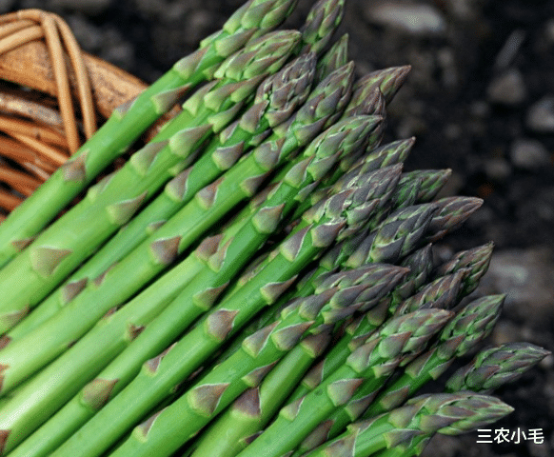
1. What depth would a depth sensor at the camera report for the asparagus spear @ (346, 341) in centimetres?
About 38.8 centimetres.
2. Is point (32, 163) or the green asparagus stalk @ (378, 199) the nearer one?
The green asparagus stalk @ (378, 199).
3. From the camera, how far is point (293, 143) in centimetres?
About 40.3 centimetres.
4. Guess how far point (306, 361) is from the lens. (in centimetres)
About 38.0 centimetres.
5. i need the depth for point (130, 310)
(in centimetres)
About 39.3 centimetres.
